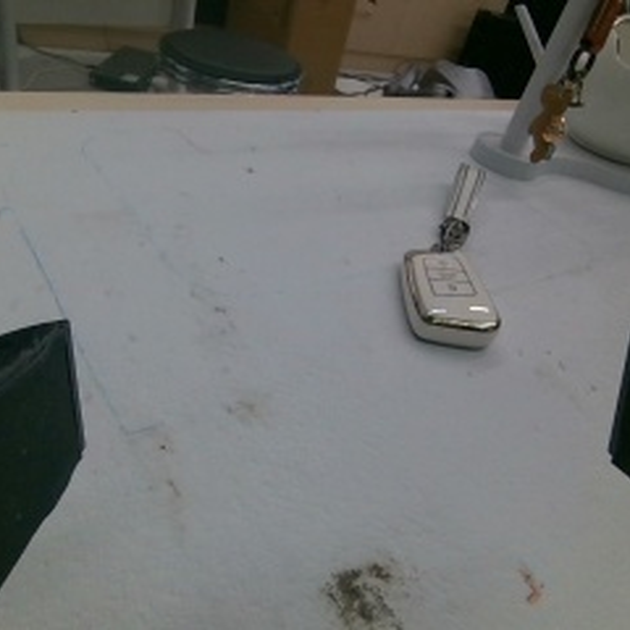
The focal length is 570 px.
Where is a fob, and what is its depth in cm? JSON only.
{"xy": [450, 305], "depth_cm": 26.1}
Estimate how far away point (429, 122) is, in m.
0.522
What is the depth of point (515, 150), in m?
0.463
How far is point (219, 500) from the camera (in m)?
0.175
